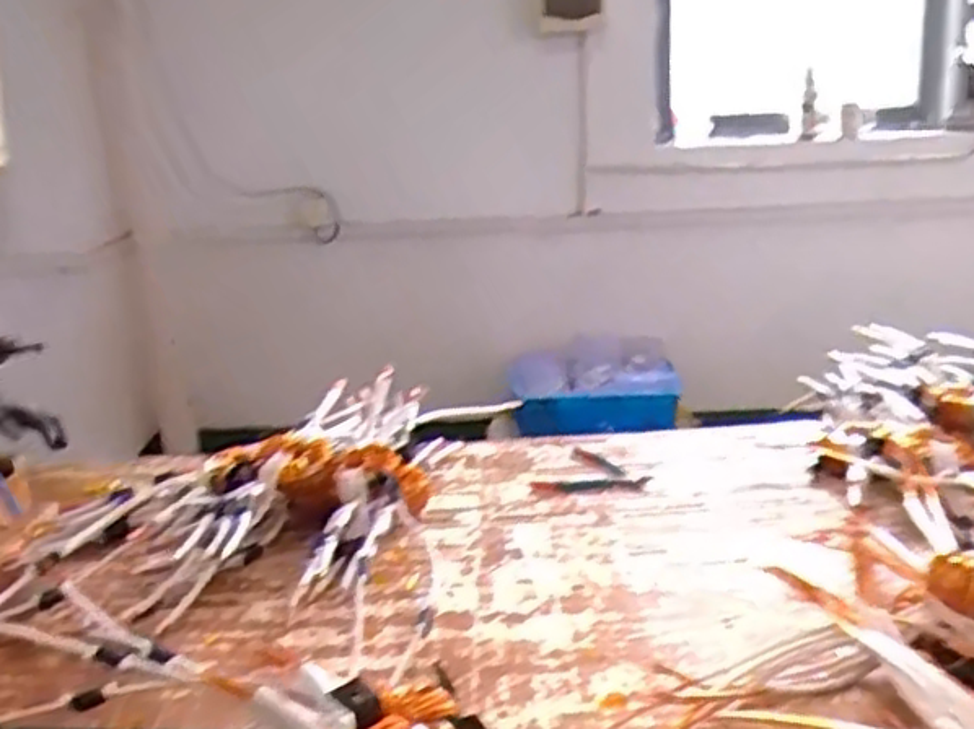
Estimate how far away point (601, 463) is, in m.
1.241
